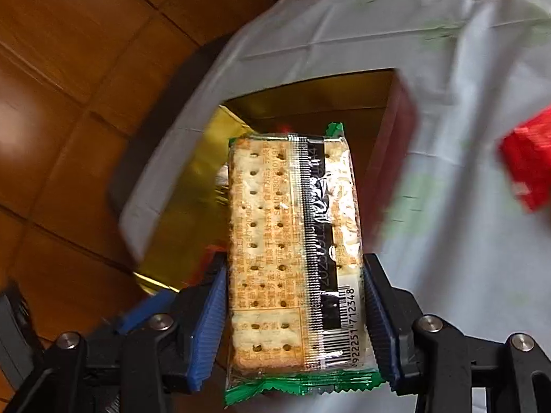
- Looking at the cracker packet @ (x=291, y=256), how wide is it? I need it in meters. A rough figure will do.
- 0.04 m
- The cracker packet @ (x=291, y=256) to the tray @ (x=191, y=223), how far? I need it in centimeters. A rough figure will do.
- 34 cm
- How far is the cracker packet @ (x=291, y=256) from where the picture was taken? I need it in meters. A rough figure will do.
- 0.10 m
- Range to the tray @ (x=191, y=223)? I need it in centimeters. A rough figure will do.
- 42 cm
